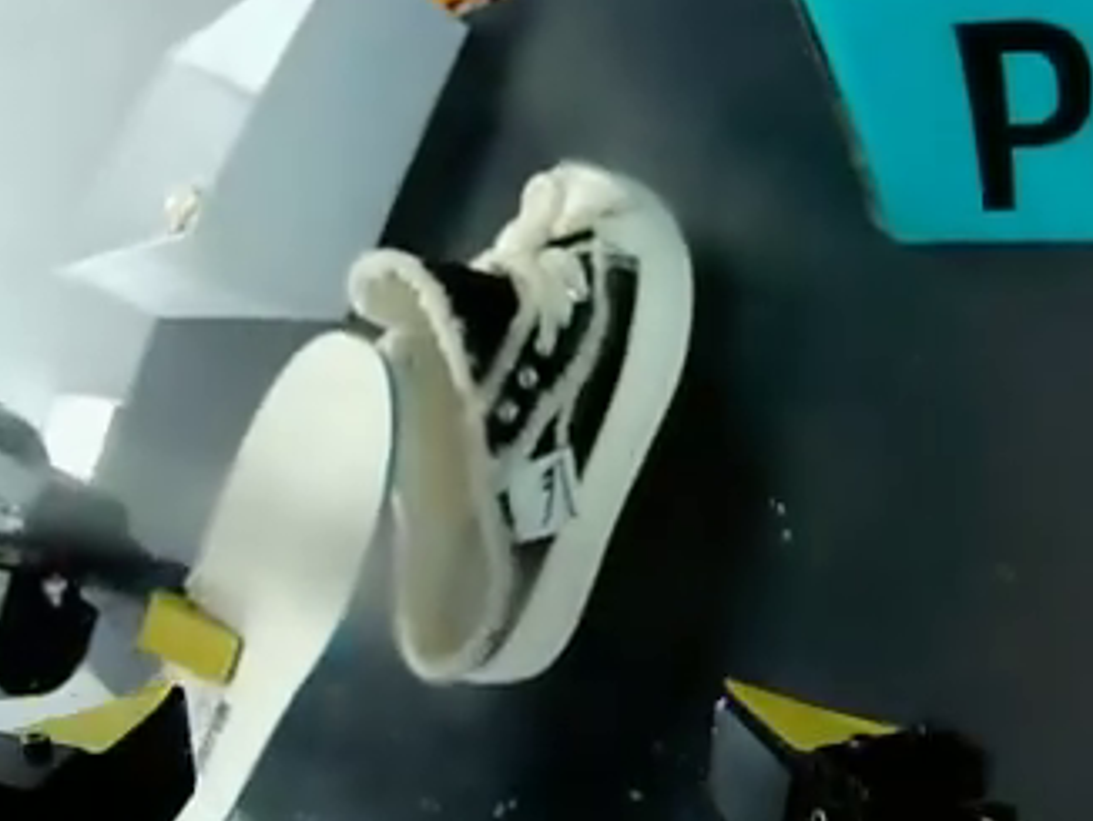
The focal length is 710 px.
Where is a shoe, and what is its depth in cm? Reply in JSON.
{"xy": [538, 356], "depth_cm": 28.1}
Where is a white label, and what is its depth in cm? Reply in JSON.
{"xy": [538, 490], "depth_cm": 28.4}
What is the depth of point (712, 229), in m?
0.332
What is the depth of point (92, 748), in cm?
8.0
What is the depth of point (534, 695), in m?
0.321
